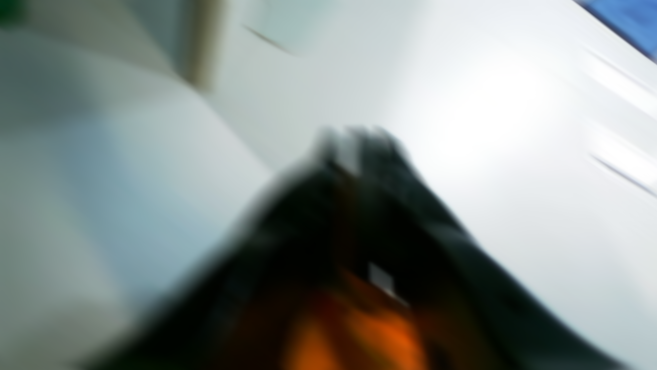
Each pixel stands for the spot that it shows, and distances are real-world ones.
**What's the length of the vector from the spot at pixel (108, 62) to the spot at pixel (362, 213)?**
35.5 centimetres or so.

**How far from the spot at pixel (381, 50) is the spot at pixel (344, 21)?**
Approximately 6.2 centimetres.

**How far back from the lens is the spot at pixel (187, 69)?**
35.4 centimetres or so.

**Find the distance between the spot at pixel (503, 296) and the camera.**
Roughly 6.1 centimetres from the viewpoint.

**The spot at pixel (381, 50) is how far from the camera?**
Depth: 47.3 centimetres.

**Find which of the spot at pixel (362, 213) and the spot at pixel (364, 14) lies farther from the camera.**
That's the spot at pixel (364, 14).

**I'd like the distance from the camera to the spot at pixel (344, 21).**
The depth is 48.0 centimetres.

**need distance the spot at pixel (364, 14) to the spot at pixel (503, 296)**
Somewhere around 50.1 centimetres.

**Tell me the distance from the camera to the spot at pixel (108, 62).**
The camera is 35.8 centimetres from the spot at pixel (108, 62).

